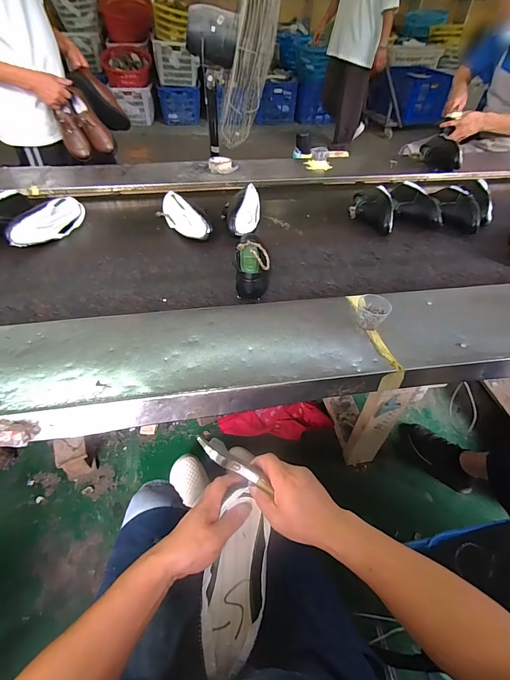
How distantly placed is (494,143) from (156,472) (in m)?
2.033

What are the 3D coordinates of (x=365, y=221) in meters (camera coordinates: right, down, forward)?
(0.349, -0.373, 1.100)

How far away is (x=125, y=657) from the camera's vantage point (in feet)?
1.148

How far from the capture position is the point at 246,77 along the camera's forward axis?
1263 mm

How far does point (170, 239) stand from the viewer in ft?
3.327

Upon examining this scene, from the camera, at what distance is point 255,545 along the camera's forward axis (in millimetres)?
451

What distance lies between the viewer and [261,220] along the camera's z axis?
3.612 ft

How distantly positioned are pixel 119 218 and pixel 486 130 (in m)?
1.634

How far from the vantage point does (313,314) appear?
72.7 cm

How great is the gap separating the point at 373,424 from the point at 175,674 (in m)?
0.753

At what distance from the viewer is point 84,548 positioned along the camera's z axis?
101.9 cm

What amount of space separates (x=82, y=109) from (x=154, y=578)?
1637mm

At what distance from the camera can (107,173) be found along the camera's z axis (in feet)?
4.185

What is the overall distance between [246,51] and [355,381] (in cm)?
123.4

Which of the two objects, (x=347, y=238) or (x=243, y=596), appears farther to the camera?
(x=347, y=238)

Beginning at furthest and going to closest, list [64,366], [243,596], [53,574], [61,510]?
[61,510], [53,574], [64,366], [243,596]

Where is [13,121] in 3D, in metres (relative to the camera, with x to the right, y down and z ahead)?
(-0.948, -0.856, 1.363)

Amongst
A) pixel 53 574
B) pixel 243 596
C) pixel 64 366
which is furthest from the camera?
pixel 53 574

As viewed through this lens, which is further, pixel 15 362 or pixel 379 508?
pixel 379 508

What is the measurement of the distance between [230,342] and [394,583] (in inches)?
17.53

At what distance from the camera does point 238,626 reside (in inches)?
16.82

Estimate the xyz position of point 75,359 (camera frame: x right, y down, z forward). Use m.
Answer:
(-0.328, 0.036, 0.619)

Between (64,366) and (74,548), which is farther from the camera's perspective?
(74,548)
